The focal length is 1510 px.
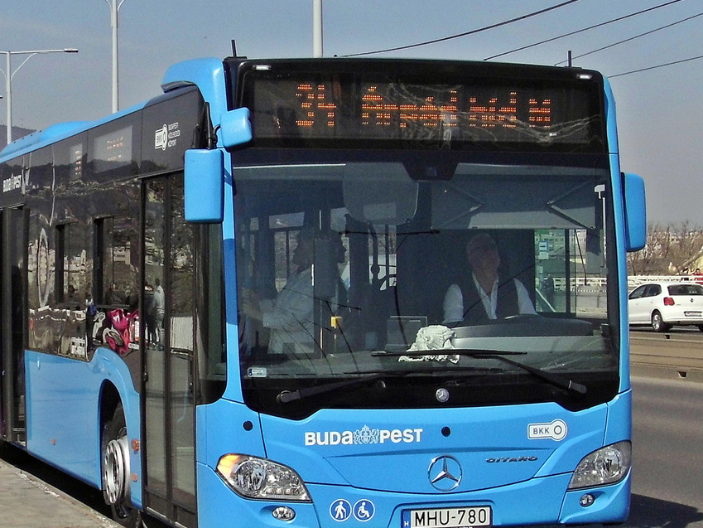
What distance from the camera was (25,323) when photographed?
12.9 m

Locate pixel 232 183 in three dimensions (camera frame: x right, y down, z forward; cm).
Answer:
(-63, -42, 795)

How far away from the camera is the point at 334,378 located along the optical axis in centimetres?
784

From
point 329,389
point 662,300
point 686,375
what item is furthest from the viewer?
point 662,300

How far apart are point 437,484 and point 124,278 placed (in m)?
2.77

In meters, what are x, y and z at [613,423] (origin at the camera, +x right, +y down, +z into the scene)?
(1.47, 0.89, 8.41)

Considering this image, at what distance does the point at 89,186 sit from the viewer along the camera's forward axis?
10761 mm

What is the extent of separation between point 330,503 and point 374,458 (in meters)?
0.33

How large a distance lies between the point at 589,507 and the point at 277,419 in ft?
6.20

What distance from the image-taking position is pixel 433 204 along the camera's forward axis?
322 inches

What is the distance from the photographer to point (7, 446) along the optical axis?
1533 cm

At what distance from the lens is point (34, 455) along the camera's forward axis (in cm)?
1292

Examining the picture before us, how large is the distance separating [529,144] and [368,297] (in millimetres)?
1356

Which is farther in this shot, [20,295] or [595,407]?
[20,295]

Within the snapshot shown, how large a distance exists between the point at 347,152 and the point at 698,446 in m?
8.03

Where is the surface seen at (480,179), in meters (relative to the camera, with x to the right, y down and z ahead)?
(0.71, -0.47, 8.31)

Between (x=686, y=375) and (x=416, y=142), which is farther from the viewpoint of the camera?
(x=686, y=375)

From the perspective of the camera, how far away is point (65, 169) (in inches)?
456

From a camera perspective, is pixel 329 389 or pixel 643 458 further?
pixel 643 458

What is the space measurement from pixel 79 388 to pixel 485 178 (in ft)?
13.1

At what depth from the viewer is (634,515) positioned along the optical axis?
1059cm

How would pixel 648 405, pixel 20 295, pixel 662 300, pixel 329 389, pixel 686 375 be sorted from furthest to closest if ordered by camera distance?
pixel 662 300, pixel 686 375, pixel 648 405, pixel 20 295, pixel 329 389

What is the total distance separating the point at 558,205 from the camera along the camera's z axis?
332 inches
